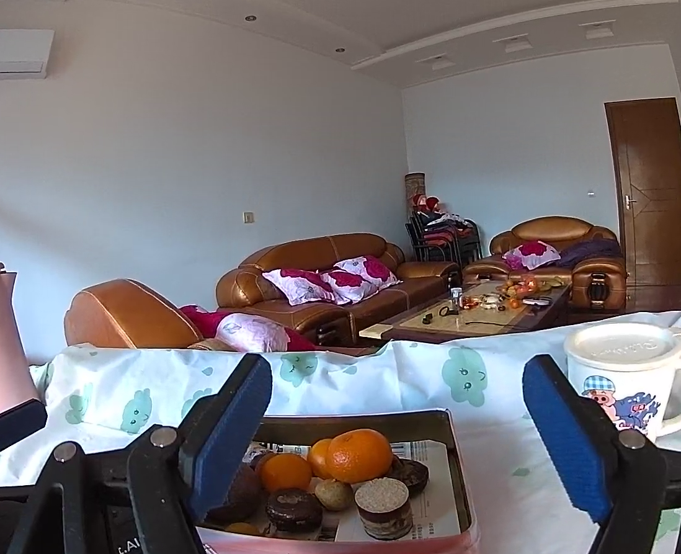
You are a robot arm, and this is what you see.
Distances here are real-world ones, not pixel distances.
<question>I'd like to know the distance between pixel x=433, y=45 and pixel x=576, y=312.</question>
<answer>about 121 in</answer>
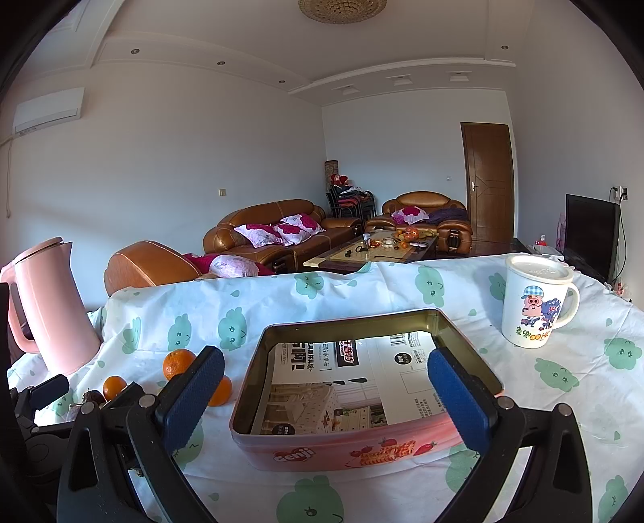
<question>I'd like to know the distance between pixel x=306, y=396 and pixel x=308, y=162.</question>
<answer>about 174 in</answer>
